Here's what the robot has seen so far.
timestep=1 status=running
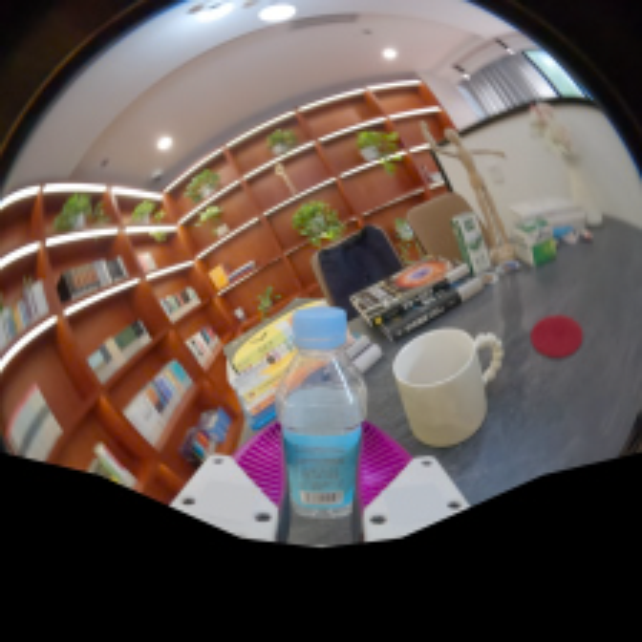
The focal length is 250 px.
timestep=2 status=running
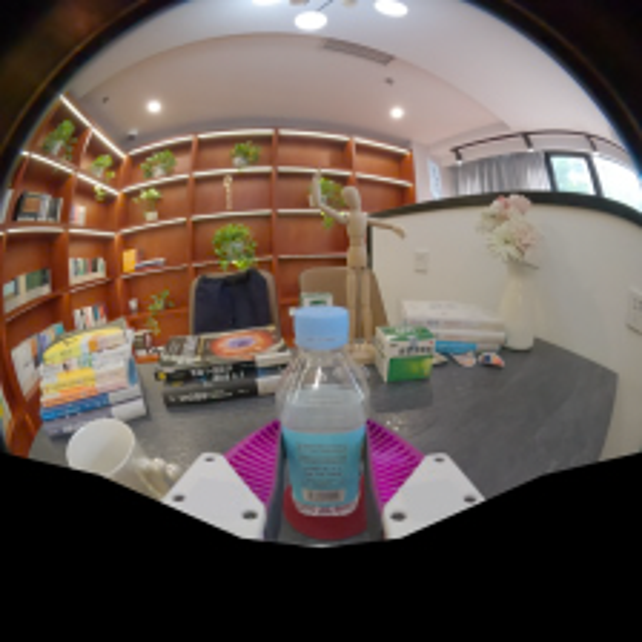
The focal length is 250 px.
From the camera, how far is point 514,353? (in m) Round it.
0.5 m
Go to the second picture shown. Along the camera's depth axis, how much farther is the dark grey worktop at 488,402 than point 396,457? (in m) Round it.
0.2 m
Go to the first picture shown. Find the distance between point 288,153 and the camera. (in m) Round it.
2.0 m
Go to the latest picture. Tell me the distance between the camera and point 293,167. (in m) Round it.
2.1 m
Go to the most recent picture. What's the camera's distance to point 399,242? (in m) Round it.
1.1 m
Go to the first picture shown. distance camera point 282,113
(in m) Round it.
1.8 m
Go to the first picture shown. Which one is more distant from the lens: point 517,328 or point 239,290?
point 239,290
